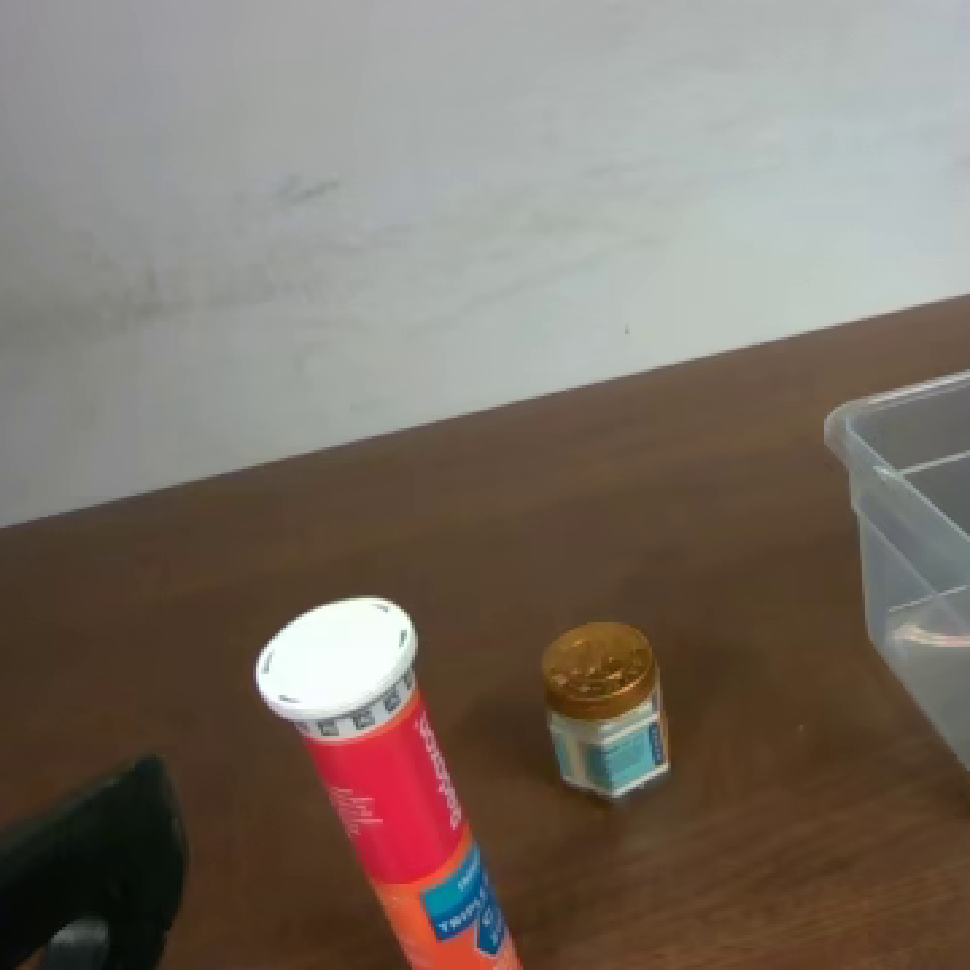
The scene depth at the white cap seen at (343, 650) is 17.8 cm.
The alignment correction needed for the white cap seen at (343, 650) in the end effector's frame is 5.4 cm left and 3.6 cm down.
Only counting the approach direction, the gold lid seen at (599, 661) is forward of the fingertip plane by 16.7 cm.
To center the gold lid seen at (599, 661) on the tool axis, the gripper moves 0.4 cm left and 11.0 cm down.
